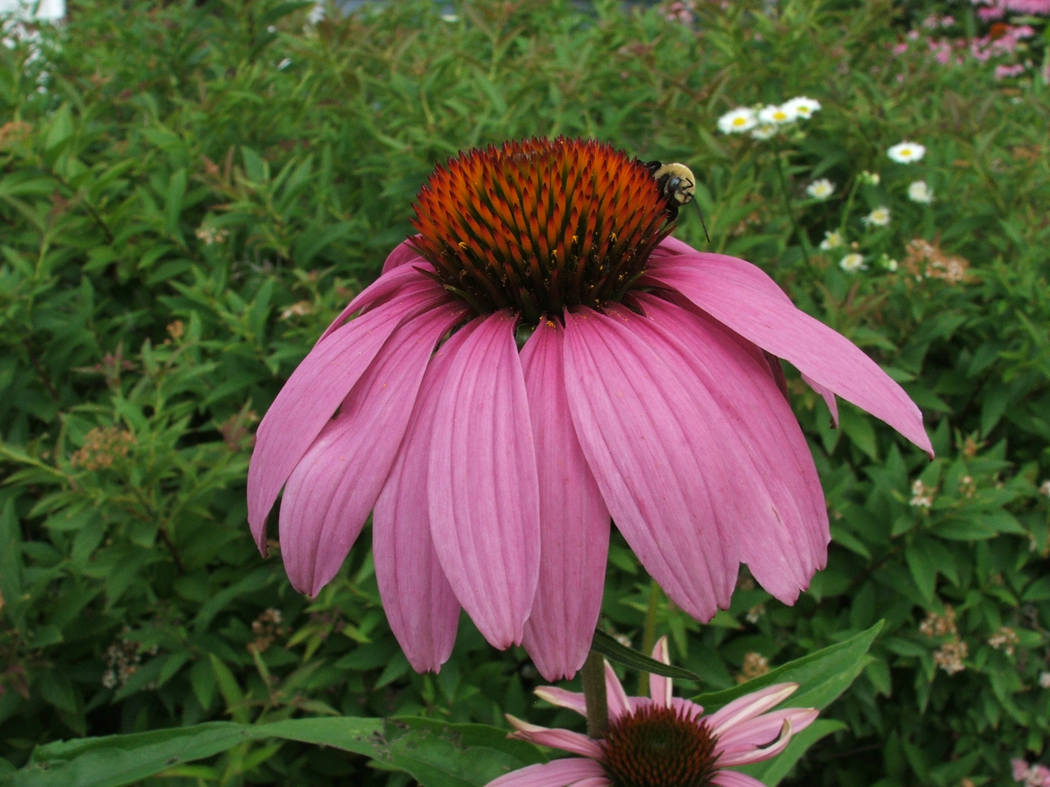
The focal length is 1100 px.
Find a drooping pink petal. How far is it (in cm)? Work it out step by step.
Position in the image: (562, 517)
Edge pixels: (549, 322), (571, 675)
Span in pixels = √((571 − 549)² + (675 − 322)²) = 354 px
Real span ≈ 4.5 cm
Distance = focal length × real span / span in pixels = 1100 × 4.5 / 354 = 14.0 cm
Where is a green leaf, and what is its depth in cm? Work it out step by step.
Position in the image: (807, 675)
Edge pixels: (704, 708), (878, 633)
Span in pixels = √((878 − 704)² + (708 − 633)²) = 189 px
Real span ≈ 3.4 cm
Distance = focal length × real span / span in pixels = 1100 × 3.4 / 189 = 19.8 cm
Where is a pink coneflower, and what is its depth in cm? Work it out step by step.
Position in the image: (552, 411)
Edge pixels: (253, 458), (873, 364)
Span in pixels = √((873 − 253)² + (458 − 364)²) = 627 px
Real span ≈ 8.5 cm
Distance = focal length × real span / span in pixels = 1100 × 8.5 / 627 = 14.9 cm
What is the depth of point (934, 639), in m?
0.291
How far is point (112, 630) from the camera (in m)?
0.288
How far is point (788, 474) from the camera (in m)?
0.147
